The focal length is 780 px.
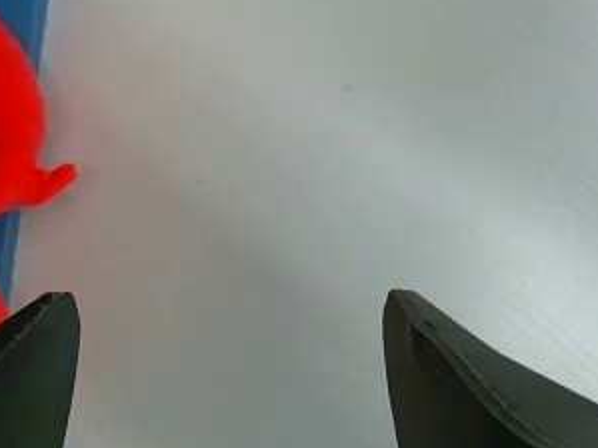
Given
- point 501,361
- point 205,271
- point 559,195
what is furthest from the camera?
point 205,271

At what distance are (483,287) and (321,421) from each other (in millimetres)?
99

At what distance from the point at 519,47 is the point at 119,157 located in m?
0.202

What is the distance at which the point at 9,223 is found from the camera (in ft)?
1.316

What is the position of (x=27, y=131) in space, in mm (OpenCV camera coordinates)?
(-130, -44, 361)

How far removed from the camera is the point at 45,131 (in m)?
0.371

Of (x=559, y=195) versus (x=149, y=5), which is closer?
(x=559, y=195)

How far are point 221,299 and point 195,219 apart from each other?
0.042 m

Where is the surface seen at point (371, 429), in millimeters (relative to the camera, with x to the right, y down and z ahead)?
(33, 96, 373)

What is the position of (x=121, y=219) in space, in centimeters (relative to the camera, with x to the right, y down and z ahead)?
(-9.3, -0.3, 39.9)

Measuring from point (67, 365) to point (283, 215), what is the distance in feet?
0.817

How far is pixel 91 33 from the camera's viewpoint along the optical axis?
0.405 metres

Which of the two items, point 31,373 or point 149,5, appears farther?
point 149,5

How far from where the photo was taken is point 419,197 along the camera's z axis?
37.3 centimetres

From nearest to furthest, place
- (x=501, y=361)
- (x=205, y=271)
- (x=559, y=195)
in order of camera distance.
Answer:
(x=501, y=361) < (x=559, y=195) < (x=205, y=271)

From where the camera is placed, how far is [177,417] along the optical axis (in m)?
0.390

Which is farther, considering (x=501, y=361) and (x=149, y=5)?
(x=149, y=5)

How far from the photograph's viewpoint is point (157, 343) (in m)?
0.393

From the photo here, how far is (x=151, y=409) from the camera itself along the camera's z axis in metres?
0.393

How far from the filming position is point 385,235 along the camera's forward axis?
0.375 m

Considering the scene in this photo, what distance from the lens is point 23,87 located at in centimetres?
36.5

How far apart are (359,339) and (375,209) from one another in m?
0.062

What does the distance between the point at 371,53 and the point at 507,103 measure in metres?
0.067
